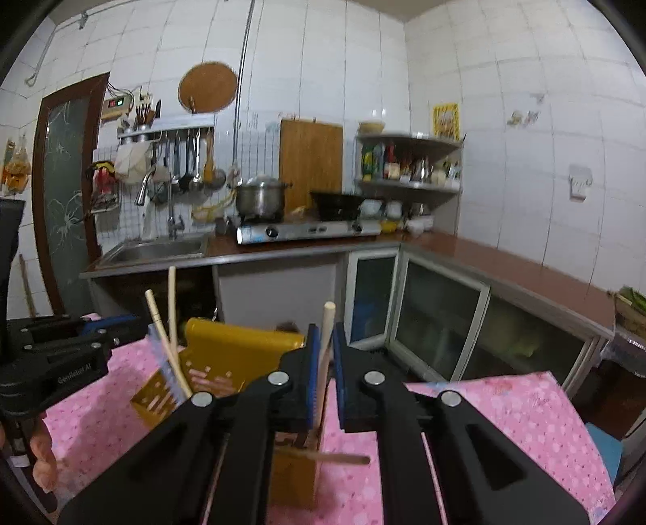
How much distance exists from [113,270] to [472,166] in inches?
78.24

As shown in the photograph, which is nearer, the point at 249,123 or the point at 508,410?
the point at 508,410

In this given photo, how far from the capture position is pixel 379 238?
1262 millimetres

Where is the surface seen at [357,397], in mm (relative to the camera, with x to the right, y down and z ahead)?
(11, 44, 74)

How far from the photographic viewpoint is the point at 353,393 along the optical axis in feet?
0.246

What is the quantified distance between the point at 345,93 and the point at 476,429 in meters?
1.873

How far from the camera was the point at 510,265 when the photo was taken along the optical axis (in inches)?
35.95

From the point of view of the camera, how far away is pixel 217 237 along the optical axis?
3.996 ft

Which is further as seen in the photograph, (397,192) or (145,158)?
(397,192)

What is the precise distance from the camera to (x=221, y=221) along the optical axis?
4.283 feet

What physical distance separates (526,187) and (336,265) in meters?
1.171

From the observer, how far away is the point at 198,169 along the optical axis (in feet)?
3.786

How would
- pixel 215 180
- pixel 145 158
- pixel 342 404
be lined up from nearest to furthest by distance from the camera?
pixel 342 404 < pixel 145 158 < pixel 215 180

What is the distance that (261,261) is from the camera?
103.2 centimetres

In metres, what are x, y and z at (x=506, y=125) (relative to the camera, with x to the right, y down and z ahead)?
(1.084, -0.825, 0.995)

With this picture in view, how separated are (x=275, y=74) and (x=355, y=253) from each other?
48.89 inches

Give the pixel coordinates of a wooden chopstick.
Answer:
(325, 343)

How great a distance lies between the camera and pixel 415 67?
147.8 centimetres
